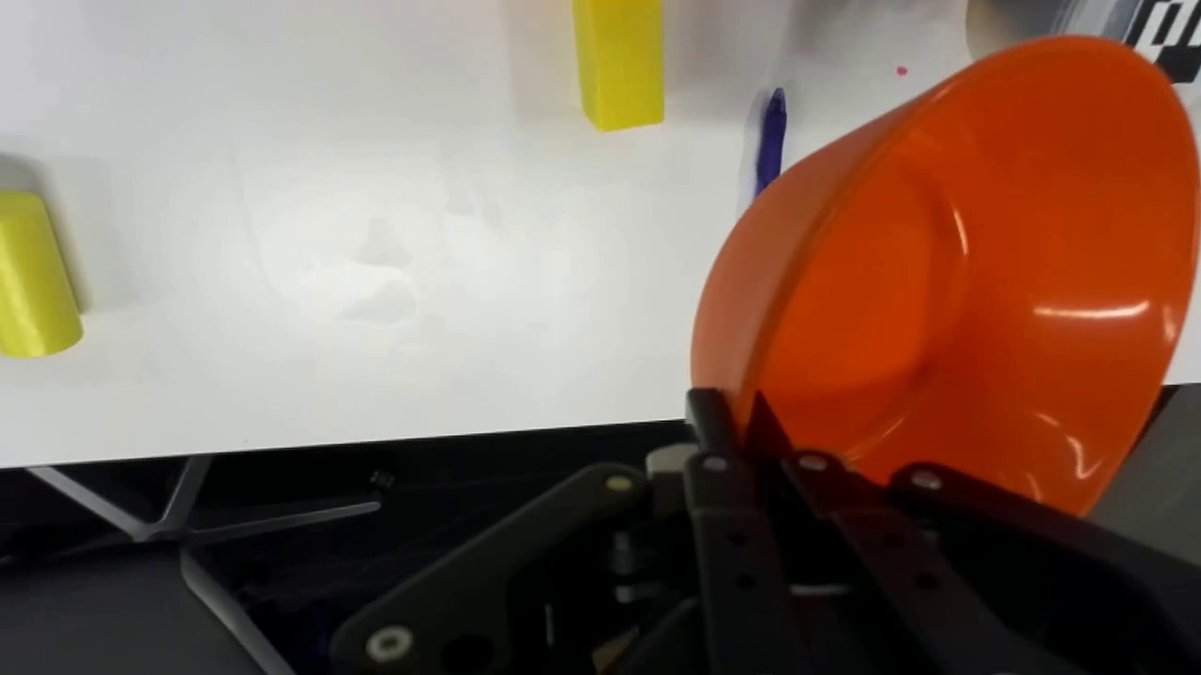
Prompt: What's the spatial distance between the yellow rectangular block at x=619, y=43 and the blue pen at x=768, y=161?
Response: 0.11 meters

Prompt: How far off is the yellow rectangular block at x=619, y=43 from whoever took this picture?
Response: 0.27 meters

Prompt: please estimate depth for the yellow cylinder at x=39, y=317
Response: 0.28 meters

